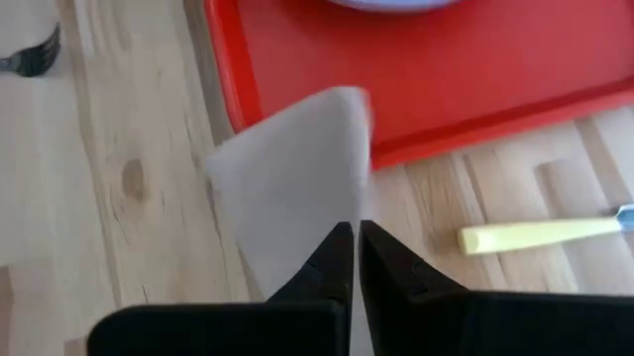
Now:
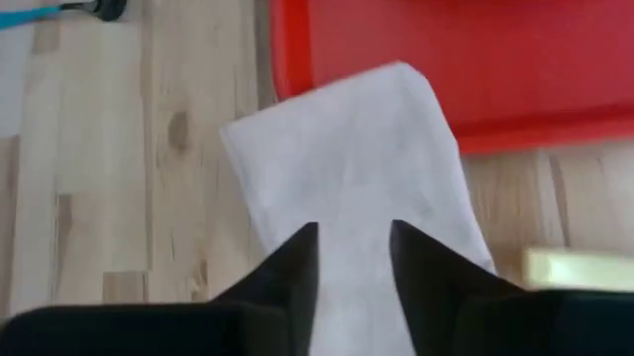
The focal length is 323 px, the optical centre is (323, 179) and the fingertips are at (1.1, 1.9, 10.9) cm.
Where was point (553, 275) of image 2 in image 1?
[481, 244]
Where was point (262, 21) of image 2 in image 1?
[205, 64]
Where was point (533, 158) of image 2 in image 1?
[451, 159]
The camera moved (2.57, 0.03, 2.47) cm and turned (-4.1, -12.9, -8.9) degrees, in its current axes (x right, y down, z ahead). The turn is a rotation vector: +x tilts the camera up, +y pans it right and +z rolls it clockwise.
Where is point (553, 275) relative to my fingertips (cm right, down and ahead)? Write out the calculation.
In image 1: (481, 244)
Lens distortion: small, but the shift is too small to rely on once the turn is undone
Depth by eye ≈ 16.3 cm
Right of the camera ≈ 11.8 cm
Down from the camera ≈ 4.9 cm
From the fingertips = (right, down, depth) - fingertips = (11.8, 4.9, 16.3) - (1.1, 1.9, 10.9) = (10.7, 3.0, 5.4) cm
Would the fingertips close on that exact spot? no
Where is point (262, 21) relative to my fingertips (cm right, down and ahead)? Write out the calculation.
In image 1: (205, 64)
Lens distortion: small
Corrected for the turn = (205, 64) rotated by (4.1, 12.9, 8.9) degrees = (300, 32)
Parallax in x = 300 - 262 = 38 px
Pixels from centre = 300 - 323 = -23 px
Depth = (focal length · move right - pixels from centre · move ahead) / parallax = (323 · 2.57 - (-23) · 2.47) / 38 = (830.11 - (-56.81)) / 38 = 886.92 / 38 = 23.3 cm
Right of the camera = (x - centre x) · depth / focal length = (262 - 323) · 23.3 / 323 = -4.4 cm
Down from the camera = (y - centre y) · depth / focal length = (21 - 179) · 23.3 / 323 = -11.4 cm
From the fingertips = (right, down, depth) - fingertips = (-4.4, -11.4, 23.3) - (1.1, 1.9, 10.9) = (-5.5, -13.3, 12.4) cm
Would the fingertips close on that exact spot? no
